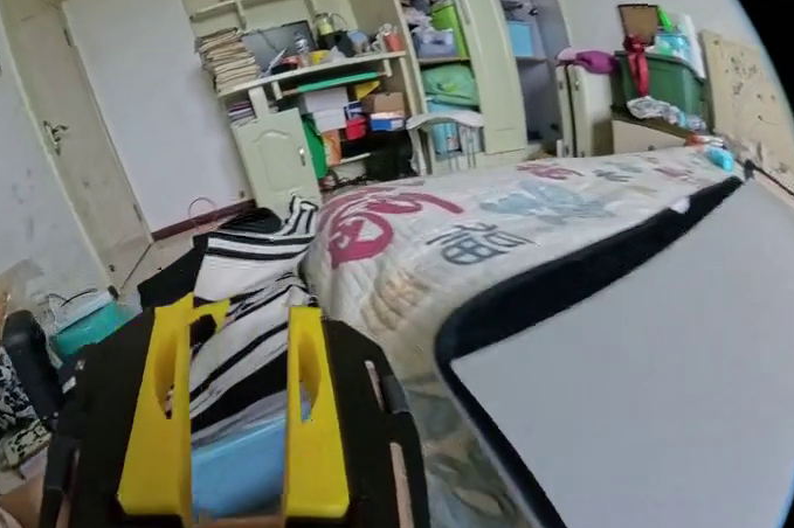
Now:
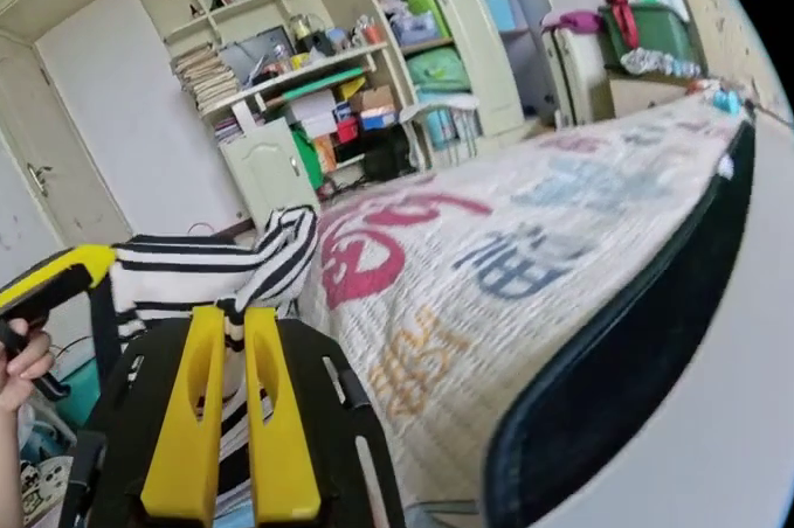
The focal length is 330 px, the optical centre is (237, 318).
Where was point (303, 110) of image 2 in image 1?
[316, 103]
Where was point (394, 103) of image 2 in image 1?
[404, 109]
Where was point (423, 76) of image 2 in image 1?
[436, 88]
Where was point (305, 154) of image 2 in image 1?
[313, 145]
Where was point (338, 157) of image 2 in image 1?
[344, 152]
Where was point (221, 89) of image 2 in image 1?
[241, 73]
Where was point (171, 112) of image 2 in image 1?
[188, 88]
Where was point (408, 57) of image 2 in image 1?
[424, 69]
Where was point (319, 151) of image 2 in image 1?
[327, 144]
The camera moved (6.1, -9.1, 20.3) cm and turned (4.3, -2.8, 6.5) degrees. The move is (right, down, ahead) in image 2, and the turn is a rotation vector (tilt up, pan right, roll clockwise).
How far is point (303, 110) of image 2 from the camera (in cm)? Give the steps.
Same point in image 1: (316, 103)
Lens distortion: too large to triangulate
Depth ≈ 165.9 cm
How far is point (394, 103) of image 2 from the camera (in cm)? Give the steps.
Same point in image 1: (404, 109)
Lens distortion: too large to triangulate
Depth ≈ 147.9 cm
